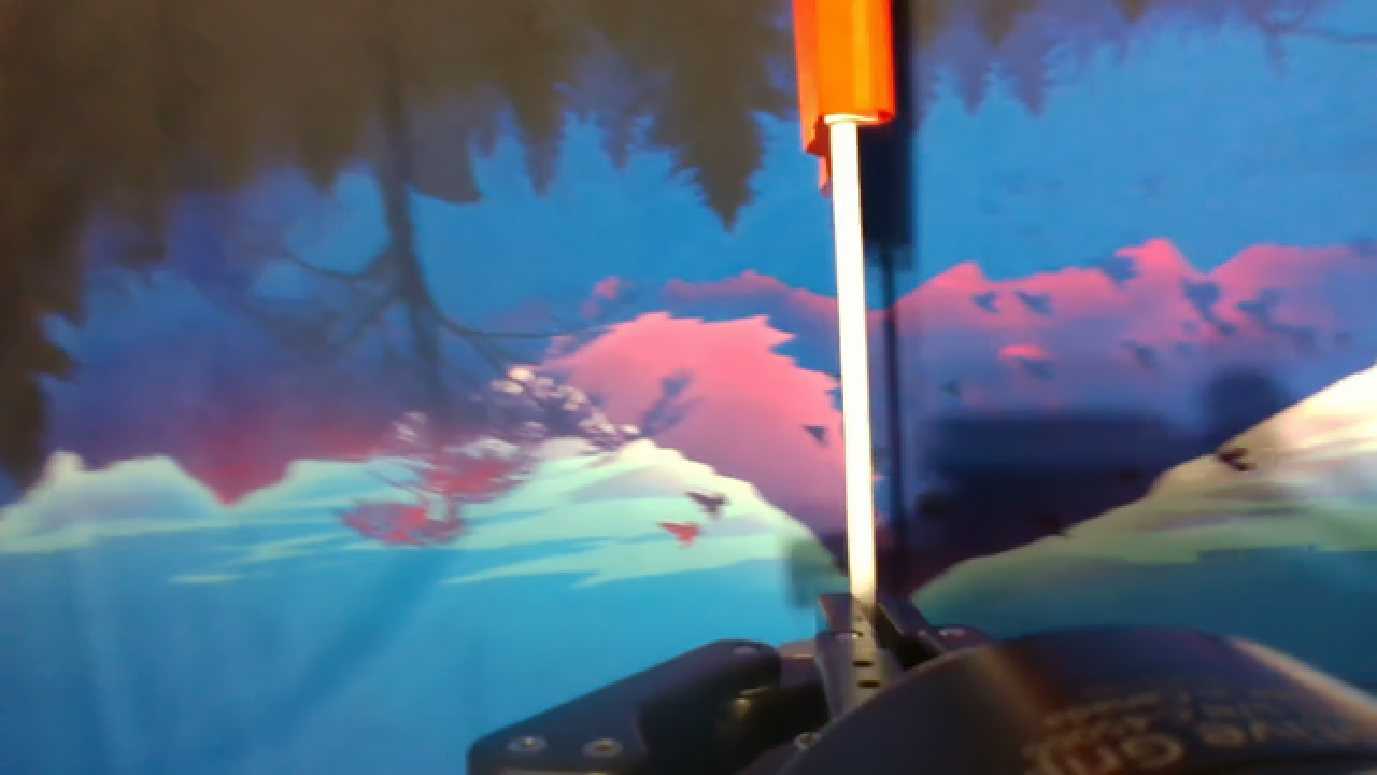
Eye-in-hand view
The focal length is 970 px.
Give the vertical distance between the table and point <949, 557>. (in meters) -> about 0.000 meters
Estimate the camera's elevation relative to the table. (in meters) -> about 0.437 meters
